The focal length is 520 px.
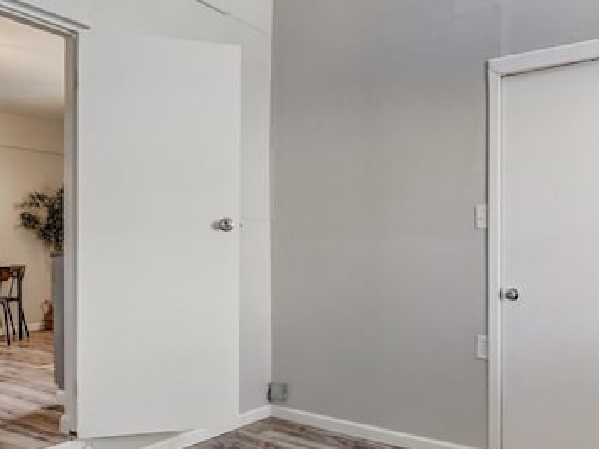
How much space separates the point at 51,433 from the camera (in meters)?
3.06

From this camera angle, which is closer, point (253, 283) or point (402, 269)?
point (402, 269)

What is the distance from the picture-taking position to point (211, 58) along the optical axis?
2.91 m

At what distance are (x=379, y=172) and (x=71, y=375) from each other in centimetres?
188

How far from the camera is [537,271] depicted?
2.36 metres

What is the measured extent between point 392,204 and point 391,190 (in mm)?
79

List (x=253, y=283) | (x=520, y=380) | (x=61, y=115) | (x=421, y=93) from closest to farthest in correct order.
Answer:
(x=520, y=380)
(x=421, y=93)
(x=253, y=283)
(x=61, y=115)

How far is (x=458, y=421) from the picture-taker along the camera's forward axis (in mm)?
2604

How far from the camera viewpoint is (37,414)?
11.2 feet

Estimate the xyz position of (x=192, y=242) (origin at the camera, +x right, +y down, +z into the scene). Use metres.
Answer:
(-0.54, 0.10, 2.88)

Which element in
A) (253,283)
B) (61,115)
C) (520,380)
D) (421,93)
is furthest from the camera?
(61,115)

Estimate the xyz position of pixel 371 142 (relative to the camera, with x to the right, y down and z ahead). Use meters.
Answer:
(0.43, -0.48, 3.05)

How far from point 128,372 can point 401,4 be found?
244cm

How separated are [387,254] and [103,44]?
176cm

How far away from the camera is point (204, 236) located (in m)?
2.90

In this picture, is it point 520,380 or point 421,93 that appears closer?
point 520,380

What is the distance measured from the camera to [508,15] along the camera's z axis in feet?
8.22

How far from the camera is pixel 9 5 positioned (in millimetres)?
2476

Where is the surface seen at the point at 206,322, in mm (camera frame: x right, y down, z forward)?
(-483, 534, 2919)

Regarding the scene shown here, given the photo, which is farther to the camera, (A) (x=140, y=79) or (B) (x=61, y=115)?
(B) (x=61, y=115)

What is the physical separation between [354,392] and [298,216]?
1.16 m

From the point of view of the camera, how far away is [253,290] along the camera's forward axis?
3408 mm

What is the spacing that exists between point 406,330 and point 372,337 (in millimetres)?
235
